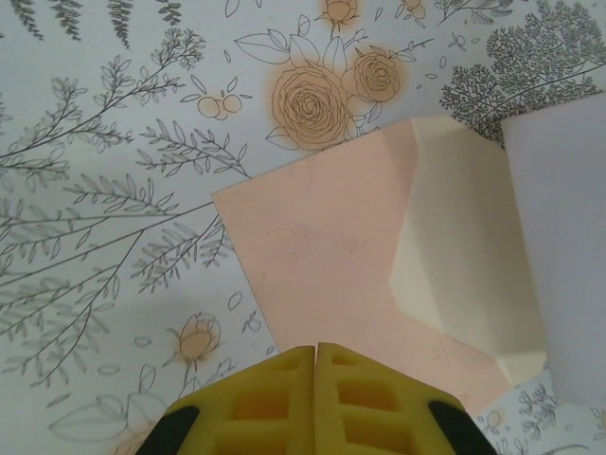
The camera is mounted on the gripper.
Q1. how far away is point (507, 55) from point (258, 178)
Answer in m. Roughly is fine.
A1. 0.18

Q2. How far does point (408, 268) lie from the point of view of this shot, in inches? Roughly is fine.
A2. 7

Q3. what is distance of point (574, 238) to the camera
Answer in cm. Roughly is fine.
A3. 14

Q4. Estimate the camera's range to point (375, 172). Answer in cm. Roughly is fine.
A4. 19

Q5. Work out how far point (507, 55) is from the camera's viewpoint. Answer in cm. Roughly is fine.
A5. 22

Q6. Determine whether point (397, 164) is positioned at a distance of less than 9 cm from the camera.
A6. Nope

